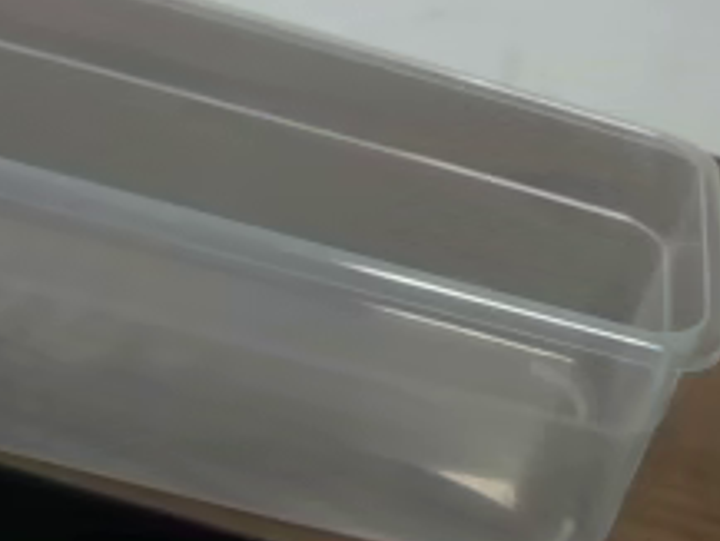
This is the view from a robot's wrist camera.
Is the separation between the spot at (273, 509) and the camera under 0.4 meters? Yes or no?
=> yes
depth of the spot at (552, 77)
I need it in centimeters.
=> 58.9 centimeters
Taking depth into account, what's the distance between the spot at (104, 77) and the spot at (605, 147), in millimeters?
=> 172 millimeters
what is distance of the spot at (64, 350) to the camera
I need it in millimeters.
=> 307 millimeters
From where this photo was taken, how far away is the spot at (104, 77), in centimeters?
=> 39.4 centimeters
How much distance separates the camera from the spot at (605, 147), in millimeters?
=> 354 millimeters
